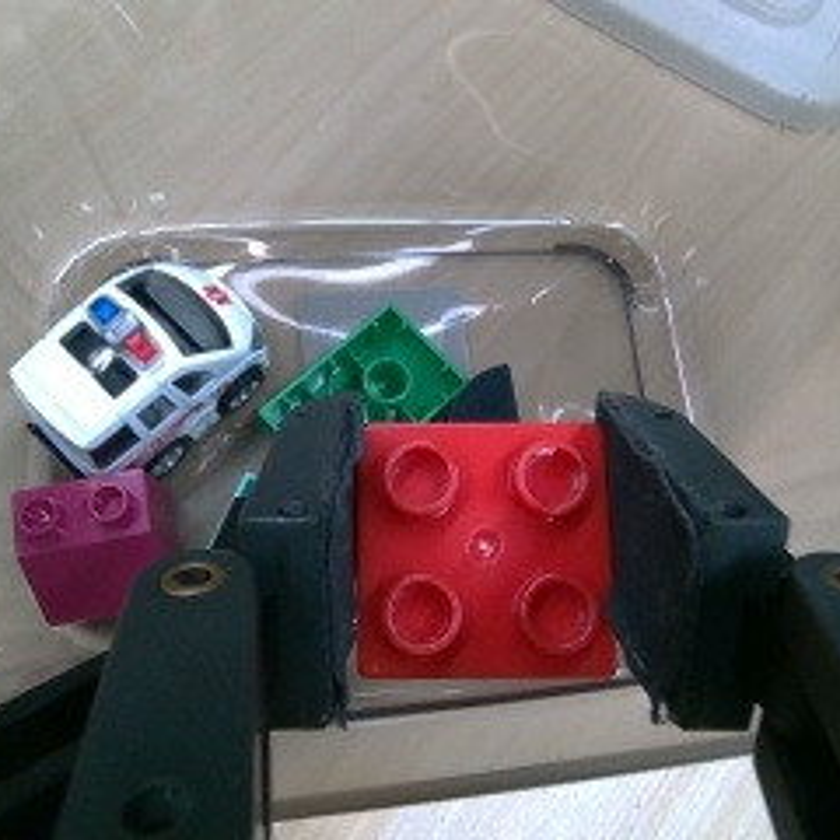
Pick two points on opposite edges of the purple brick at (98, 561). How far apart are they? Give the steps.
Actual span ≈ 3.5 cm
Edges: (85, 481), (108, 620)
Apparent span = √((108 - 85)² + (620 - 481)²) = 141 px
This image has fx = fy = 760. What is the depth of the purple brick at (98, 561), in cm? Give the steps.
Depth = focal length × actual span / apparent span = 760 × 3.5 / 141 = 18.9 cm
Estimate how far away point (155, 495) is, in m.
0.189
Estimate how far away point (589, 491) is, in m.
0.098
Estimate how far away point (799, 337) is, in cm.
25.8
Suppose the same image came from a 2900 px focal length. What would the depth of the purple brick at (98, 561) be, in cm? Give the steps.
Depth = focal length × actual span / apparent span = 2900 × 3.5 / 141 = 72.0 cm
